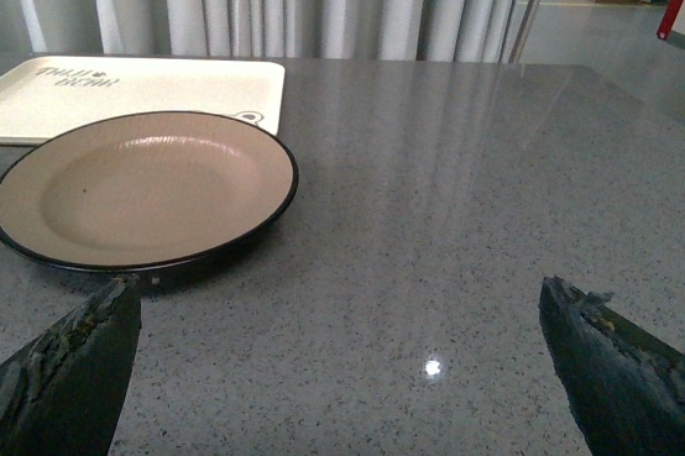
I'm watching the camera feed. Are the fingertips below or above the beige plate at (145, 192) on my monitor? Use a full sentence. The fingertips appear below the beige plate at (145, 192) in the shot.
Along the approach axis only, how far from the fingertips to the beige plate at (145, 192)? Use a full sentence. Only counting the approach direction, the beige plate at (145, 192) is forward of the fingertip plane by 10.9 inches.
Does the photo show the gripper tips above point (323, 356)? Yes.
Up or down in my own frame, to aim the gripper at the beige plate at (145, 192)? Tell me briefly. Go down.
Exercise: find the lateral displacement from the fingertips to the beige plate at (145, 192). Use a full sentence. Laterally, the beige plate at (145, 192) lies away from the gripper tips by 5.1 inches left.
